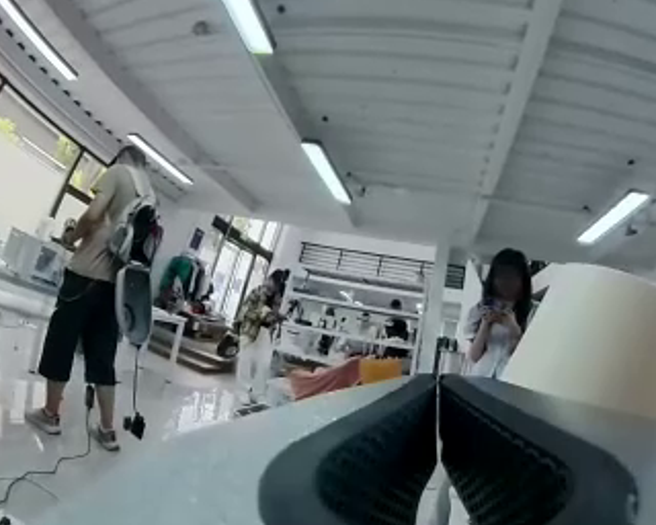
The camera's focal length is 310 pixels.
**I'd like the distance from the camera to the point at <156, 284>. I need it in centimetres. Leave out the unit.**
610.9

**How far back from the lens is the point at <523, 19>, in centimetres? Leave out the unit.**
123.6

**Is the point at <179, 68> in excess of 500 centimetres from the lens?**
No

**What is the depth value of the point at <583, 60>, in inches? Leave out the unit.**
49.8

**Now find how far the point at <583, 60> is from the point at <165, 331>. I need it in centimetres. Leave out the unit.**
651.9

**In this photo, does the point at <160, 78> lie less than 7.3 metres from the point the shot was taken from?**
Yes

